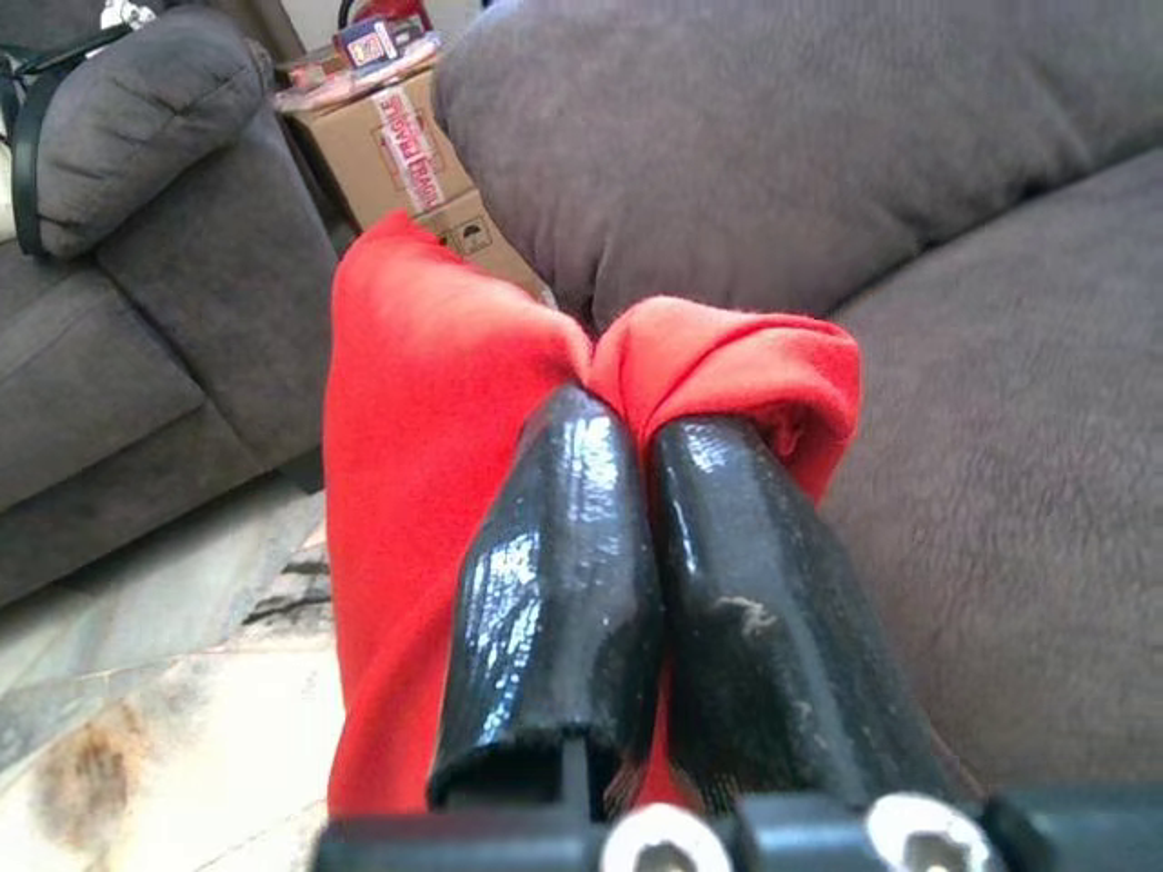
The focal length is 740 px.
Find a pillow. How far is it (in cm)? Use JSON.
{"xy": [724, 153], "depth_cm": 29.8}
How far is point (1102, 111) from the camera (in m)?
0.326
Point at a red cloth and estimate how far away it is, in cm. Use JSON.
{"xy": [446, 358], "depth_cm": 13.1}
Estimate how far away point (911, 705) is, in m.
0.064
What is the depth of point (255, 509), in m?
1.020
